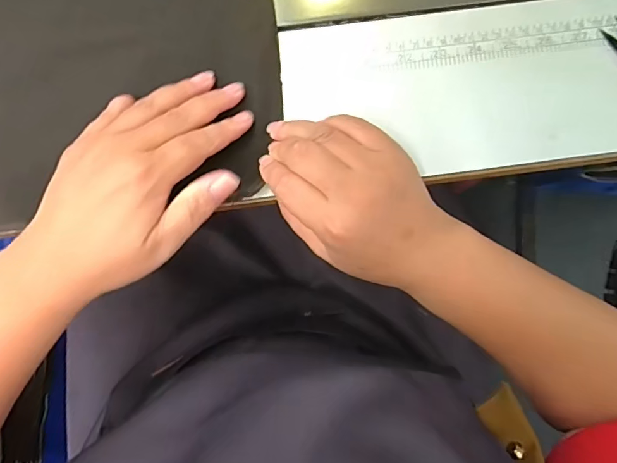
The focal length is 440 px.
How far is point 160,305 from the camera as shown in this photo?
0.493 metres

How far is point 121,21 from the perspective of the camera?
30.1 cm

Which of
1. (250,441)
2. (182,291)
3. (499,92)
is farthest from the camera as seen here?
(182,291)

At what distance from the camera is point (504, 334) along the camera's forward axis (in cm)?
30.8

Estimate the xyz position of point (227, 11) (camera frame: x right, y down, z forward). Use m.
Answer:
(-0.059, -0.158, 0.303)

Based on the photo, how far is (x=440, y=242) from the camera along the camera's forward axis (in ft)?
0.949

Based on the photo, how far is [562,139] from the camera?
0.323m

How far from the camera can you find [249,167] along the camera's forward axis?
11.94 inches

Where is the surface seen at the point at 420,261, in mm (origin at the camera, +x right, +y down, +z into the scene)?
(73, 18, 292)

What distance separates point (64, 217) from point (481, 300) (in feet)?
0.882

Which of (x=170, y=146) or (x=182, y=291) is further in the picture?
(x=182, y=291)

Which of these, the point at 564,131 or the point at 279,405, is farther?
the point at 564,131

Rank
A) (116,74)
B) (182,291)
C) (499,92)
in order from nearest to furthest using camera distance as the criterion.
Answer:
1. (116,74)
2. (499,92)
3. (182,291)

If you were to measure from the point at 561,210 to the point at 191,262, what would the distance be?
0.777 m

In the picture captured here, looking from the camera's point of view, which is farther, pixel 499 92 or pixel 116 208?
pixel 499 92

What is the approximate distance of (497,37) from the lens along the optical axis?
0.307 meters

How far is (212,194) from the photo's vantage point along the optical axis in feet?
0.857

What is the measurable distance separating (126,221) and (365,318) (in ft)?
0.882

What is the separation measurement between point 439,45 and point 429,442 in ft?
0.841

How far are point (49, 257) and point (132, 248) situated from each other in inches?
1.87

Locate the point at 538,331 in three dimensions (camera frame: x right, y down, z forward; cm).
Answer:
(15.6, 6.6, 30.7)

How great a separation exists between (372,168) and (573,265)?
0.820 metres

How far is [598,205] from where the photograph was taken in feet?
2.720
